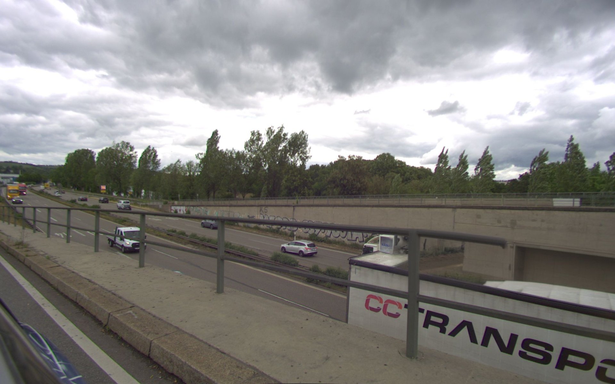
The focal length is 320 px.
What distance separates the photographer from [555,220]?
2643 cm

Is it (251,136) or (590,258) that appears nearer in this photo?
(590,258)

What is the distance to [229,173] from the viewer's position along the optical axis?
7315 cm

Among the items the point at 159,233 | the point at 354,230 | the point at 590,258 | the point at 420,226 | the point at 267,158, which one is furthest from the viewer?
the point at 267,158

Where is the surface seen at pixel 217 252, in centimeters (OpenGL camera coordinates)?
(-890, -618, -3331)

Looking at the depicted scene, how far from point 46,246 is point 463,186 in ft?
161

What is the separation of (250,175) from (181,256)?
154 feet

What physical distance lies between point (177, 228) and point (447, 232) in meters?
40.5

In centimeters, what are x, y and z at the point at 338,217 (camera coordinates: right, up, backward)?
(460, -326, -4085)

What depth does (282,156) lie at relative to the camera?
225 feet

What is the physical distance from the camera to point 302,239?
146 ft

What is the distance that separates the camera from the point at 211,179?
68.4 metres

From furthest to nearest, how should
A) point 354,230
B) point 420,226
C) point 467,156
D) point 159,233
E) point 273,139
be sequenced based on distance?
point 273,139, point 467,156, point 159,233, point 354,230, point 420,226

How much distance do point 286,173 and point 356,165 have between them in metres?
15.7

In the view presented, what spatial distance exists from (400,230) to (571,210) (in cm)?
1469

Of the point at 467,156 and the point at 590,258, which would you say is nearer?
the point at 590,258

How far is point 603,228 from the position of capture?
2449 centimetres

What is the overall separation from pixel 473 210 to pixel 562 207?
6.58m

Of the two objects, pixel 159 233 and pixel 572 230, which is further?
pixel 159 233

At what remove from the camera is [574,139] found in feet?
131

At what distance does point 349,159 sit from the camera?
170 feet

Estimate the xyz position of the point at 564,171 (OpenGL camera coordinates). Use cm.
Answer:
(3229, 236, -3946)

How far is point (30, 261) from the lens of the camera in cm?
663
